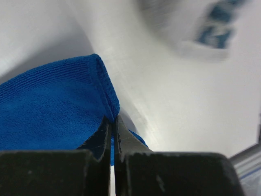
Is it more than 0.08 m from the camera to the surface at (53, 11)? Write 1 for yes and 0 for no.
1
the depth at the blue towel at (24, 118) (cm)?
14.4 cm
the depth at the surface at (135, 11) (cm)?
13.0 cm
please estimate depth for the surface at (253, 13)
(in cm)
16.7 cm
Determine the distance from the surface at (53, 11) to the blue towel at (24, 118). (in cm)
9.2 cm
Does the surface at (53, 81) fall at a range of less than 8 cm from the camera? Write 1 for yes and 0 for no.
0
